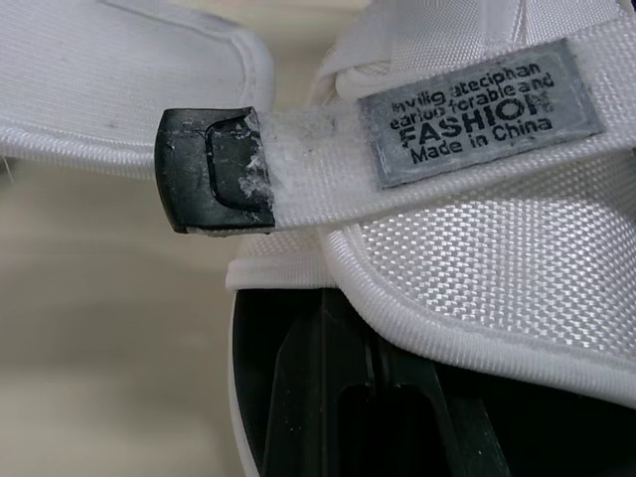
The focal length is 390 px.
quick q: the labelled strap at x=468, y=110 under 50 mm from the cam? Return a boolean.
false

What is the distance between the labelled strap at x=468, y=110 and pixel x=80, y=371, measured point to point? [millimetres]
131 mm

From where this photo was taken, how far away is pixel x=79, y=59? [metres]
0.087 m

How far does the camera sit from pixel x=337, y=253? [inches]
2.6 in

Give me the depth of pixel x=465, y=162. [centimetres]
6.4 cm

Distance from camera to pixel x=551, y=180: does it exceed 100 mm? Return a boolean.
false

